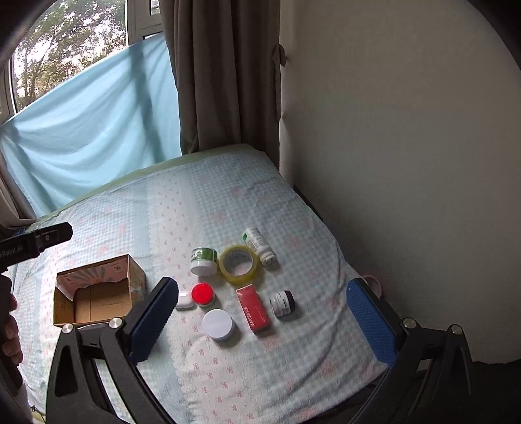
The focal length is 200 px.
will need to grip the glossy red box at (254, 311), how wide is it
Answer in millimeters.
45
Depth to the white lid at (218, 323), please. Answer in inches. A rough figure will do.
15
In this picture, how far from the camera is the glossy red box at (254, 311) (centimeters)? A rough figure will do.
41
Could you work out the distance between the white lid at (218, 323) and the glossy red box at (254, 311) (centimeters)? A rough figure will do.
9
